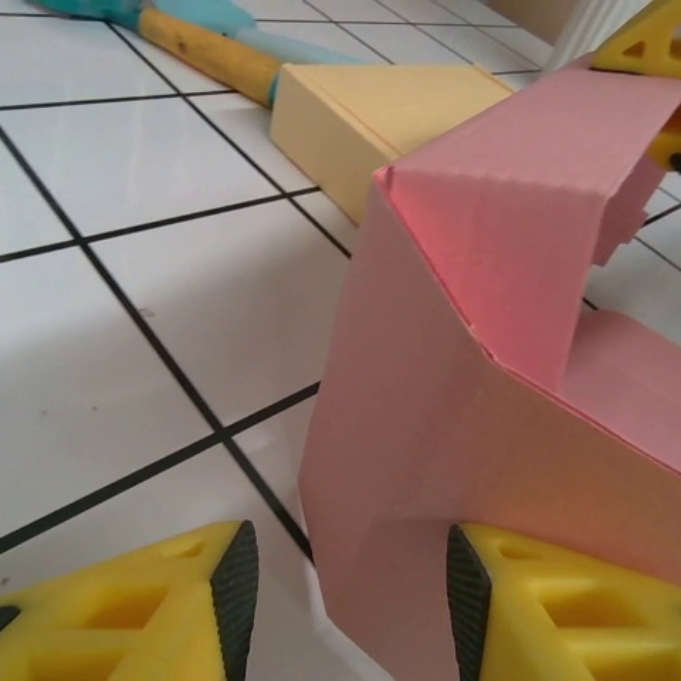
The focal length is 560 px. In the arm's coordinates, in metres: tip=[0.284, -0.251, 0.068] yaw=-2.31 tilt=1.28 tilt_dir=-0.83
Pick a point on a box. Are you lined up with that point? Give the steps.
Box: at (342, 119)
Going straight down, the gripper lands at: (279, 661)
Gap right in the picture ≈ 0.000 m
Gap up in the picture ≈ 0.209 m
Picture right, in the arm's axes = (cos(yaw), sin(yaw)) = (cos(-2.31), sin(-2.31)) = (-0.674, -0.739)
Picture up, in the arm's axes = (-sin(yaw), cos(yaw)) = (0.739, -0.674)
Move = gap right × picture right + gap up × picture up = 0.000 × (-0.674, -0.739) + 0.209 × (0.739, -0.674) = (0.154, -0.141) m
New position = tip + move = (0.284, -0.251) + (0.154, -0.141) = (0.438, -0.392) m
Distance to move = √(0.154² + (-0.141)²) = 0.209 m
Lined up (within 0.02 m)? 0.209 ≥ 0.02, so no
